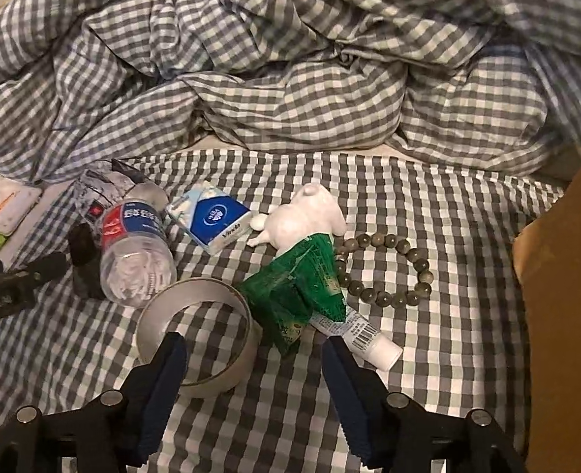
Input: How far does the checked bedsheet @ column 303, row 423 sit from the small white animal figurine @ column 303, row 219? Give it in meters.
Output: roughly 0.150 meters
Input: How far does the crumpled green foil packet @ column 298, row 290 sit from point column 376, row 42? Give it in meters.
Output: roughly 0.250 meters
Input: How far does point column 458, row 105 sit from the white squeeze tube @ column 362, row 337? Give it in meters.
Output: roughly 0.264 meters
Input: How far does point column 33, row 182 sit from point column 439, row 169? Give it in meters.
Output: roughly 0.572 meters
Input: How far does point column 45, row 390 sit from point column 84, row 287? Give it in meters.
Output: roughly 0.108 meters
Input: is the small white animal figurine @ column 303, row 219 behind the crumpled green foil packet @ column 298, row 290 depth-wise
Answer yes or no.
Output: Yes.
